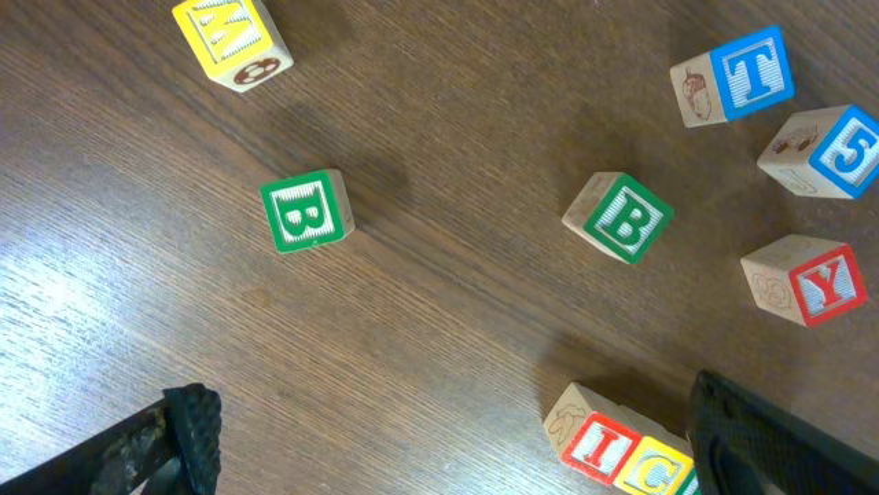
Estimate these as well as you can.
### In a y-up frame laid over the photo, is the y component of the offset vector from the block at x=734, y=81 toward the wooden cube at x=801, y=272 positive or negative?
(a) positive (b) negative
b

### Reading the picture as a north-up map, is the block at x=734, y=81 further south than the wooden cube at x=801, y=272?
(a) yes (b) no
b

